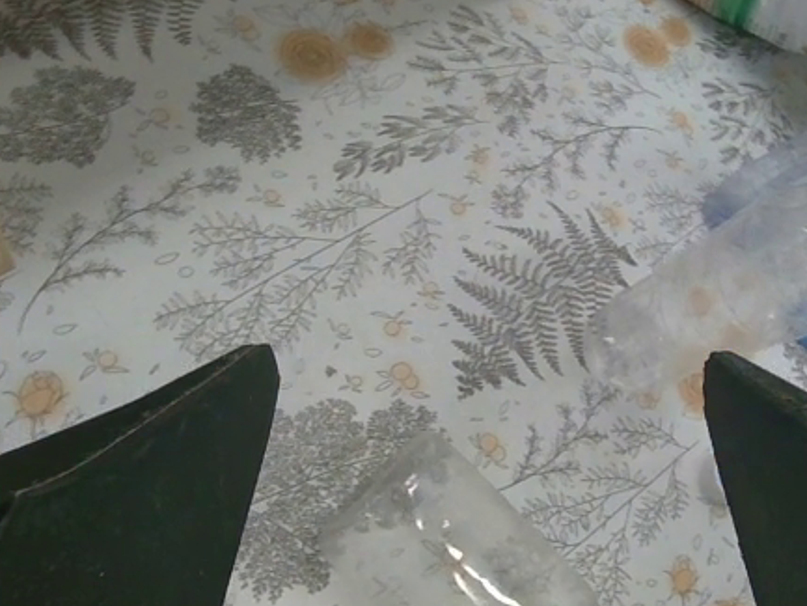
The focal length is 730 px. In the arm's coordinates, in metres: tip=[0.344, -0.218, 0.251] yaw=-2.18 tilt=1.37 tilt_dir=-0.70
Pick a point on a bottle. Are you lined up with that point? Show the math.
Bottle: at (804, 254)
Spot straight below the gripper: (292, 526)
Error right in the picture ≈ 0.165 m
Error up in the picture ≈ 0.093 m
Picture right, in the arm's axes = (cos(yaw), sin(yaw)) = (cos(-2.18), sin(-2.18)) = (-0.572, -0.820)
Picture up, in the arm's axes = (-sin(yaw), cos(yaw)) = (0.820, -0.572)
Move = error right × picture right + error up × picture up = 0.165 × (-0.572, -0.820) + 0.093 × (0.820, -0.572) = (-0.018, -0.188) m
New position = tip + move = (0.344, -0.218) + (-0.018, -0.188) = (0.326, -0.406) m
Distance to move = √((-0.018)² + (-0.188)²) = 0.189 m
Lined up (within 0.02 m)? 0.189 ≥ 0.02, so no
